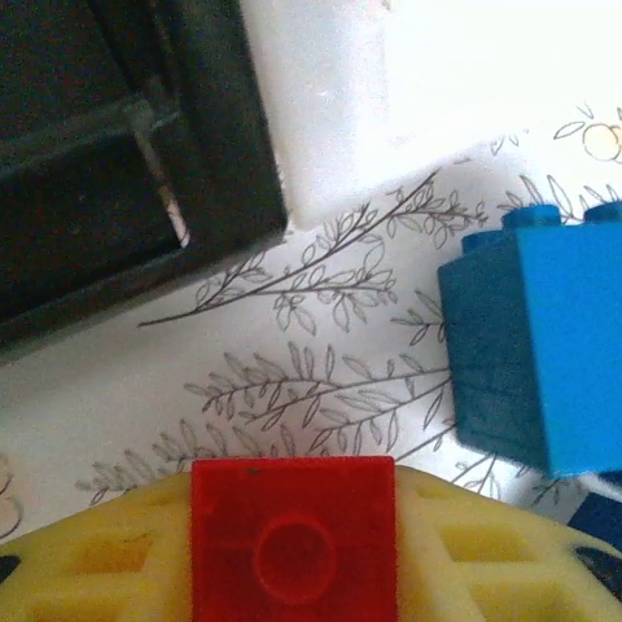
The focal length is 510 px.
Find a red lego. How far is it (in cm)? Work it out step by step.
Pixel: (293, 534)
Opposite edges: (191, 541), (394, 538)
Size in the image = √((394 − 191)² + (541 − 538)²) = 203 px
True size ≈ 2.9 cm
Distance = focal length × true size / size in the image = 510 × 2.9 / 203 = 7.3 cm
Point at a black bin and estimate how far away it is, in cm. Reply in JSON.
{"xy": [23, 170], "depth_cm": 5.7}
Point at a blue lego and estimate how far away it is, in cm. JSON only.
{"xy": [573, 351], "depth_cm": 7.7}
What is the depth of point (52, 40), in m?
0.101
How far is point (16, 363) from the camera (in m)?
0.098
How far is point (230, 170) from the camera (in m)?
0.065
